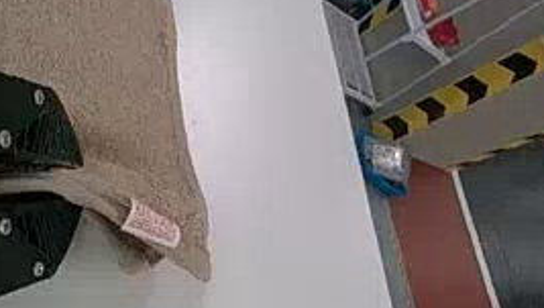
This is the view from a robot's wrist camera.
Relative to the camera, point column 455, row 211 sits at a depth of 2871 millimeters.
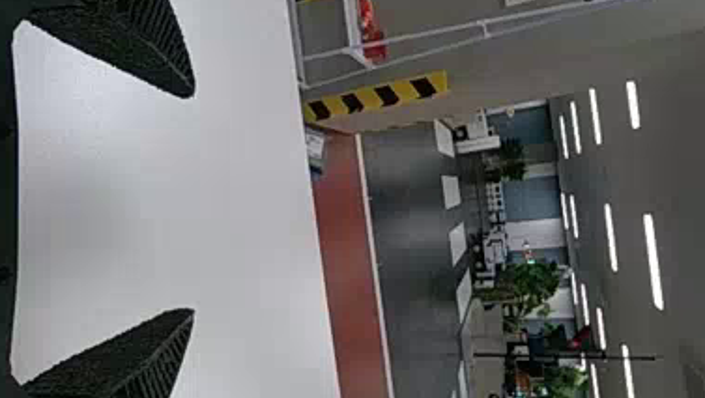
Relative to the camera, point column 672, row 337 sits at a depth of 5013 millimeters.
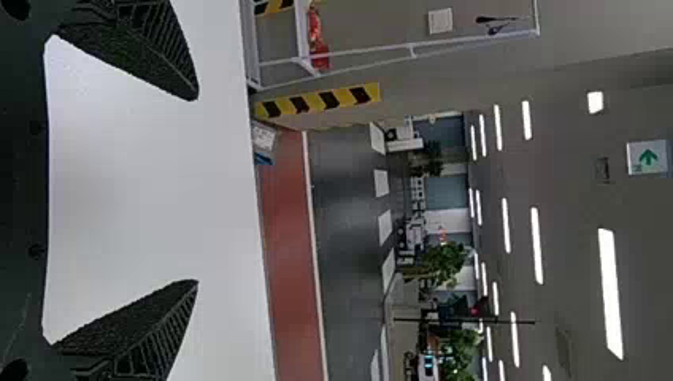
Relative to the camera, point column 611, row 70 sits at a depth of 1847 millimeters.
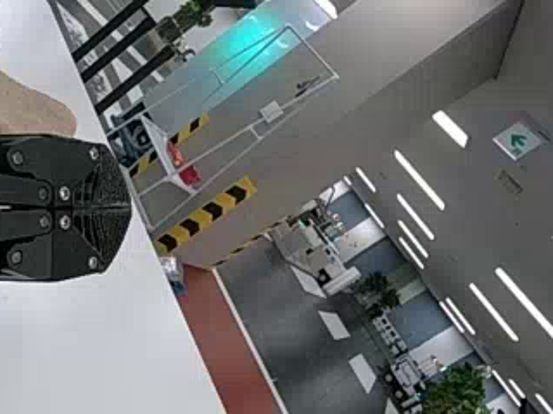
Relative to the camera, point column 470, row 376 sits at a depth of 8282 millimeters.
